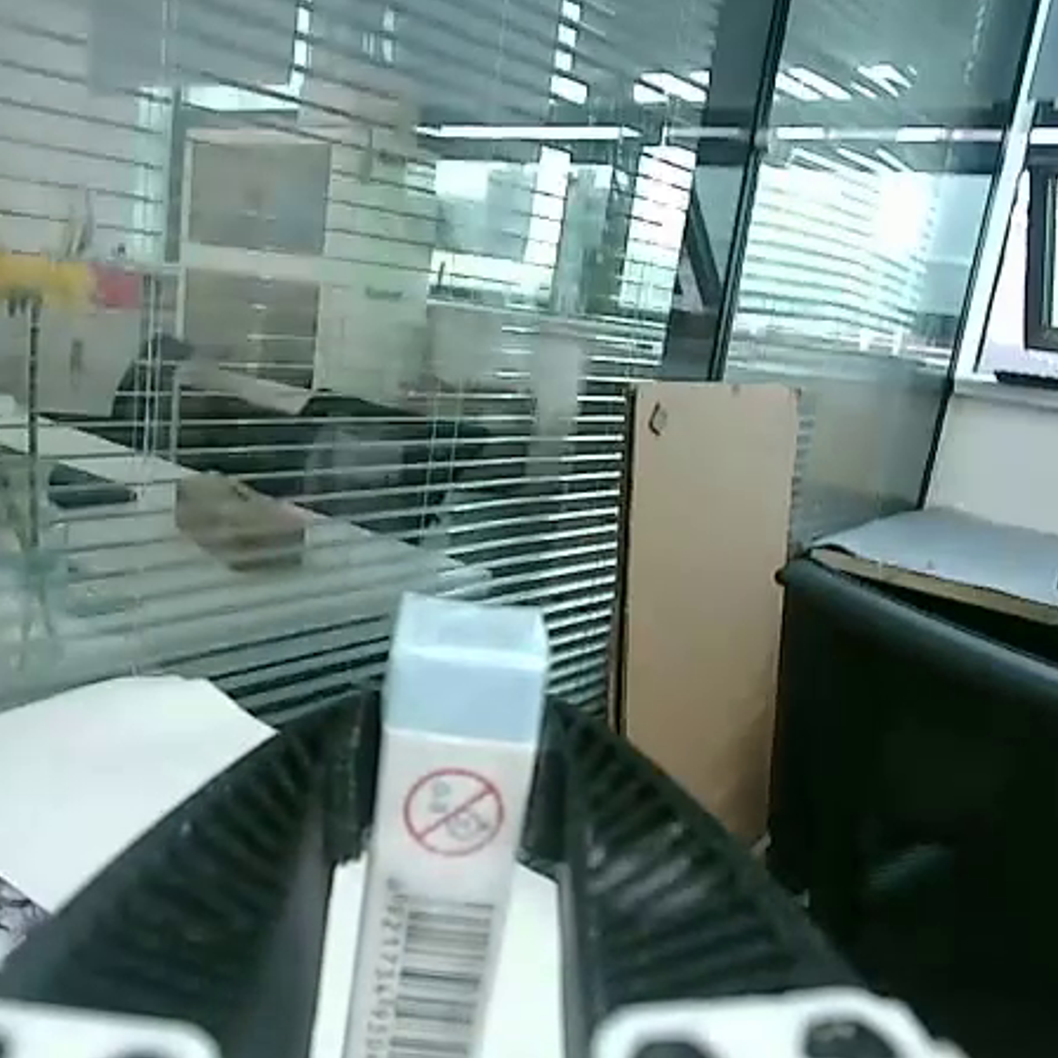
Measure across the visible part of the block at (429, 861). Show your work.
Physical size ≈ 1.8 cm
Opposite edges: (368, 854), (513, 871)
Apparent size = sqrt((513 - 368)^2 + (871 - 854)^2) = 146 px
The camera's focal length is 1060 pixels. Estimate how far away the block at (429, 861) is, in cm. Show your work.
Depth = focal length * physical size / apparent size = 1060 * 1.8 / 146 = 13.1 cm
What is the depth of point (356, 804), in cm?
12.4
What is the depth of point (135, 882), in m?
0.097
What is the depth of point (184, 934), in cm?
9.1
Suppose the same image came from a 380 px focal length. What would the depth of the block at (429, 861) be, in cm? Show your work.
Depth = focal length * physical size / apparent size = 380 * 1.8 / 146 = 4.7 cm
